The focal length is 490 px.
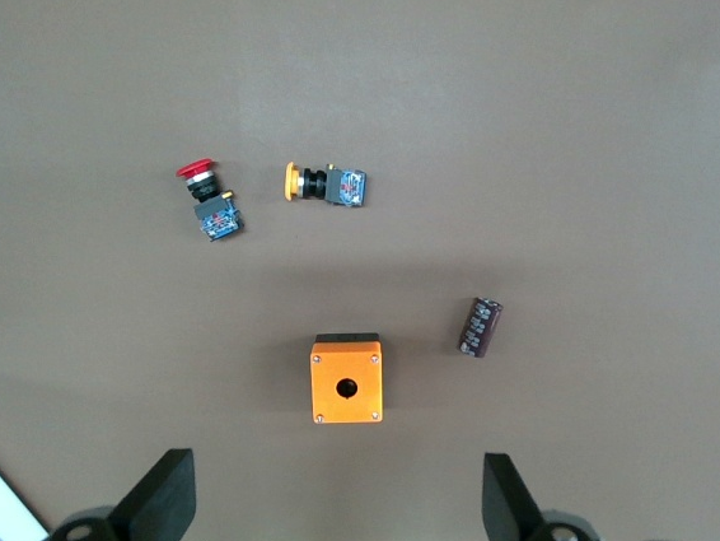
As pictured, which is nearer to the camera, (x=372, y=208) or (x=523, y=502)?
(x=523, y=502)

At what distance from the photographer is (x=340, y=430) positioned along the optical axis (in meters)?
0.58

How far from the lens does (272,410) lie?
0.57 metres

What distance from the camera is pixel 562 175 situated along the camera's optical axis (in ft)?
1.71

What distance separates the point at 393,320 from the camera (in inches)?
21.79

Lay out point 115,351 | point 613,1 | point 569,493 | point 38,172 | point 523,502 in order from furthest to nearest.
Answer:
point 569,493 → point 115,351 → point 38,172 → point 613,1 → point 523,502

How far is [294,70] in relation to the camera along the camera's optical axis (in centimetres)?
50.1

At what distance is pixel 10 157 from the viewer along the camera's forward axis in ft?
1.70

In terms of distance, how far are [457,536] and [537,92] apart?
0.54m

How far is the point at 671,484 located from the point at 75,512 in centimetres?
74.2

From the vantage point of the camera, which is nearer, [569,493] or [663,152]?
[663,152]

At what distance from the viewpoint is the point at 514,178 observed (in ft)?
1.71

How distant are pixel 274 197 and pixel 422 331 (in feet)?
0.72

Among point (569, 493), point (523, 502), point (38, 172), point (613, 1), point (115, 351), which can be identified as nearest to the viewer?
point (523, 502)

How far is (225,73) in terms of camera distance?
1.646ft

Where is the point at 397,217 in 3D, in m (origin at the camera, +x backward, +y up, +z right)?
(-0.530, 0.057, 0.040)

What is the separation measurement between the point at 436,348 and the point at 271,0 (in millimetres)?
399

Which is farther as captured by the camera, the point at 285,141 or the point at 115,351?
the point at 115,351

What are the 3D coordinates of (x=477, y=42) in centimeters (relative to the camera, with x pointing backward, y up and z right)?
(-49.5, 22.8, 11.8)

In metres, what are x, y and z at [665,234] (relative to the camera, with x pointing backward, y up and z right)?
(-0.533, 0.040, 0.340)

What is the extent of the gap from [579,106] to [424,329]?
0.29 m

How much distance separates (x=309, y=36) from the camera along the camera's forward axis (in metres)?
0.49

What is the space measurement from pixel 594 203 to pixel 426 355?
0.819ft
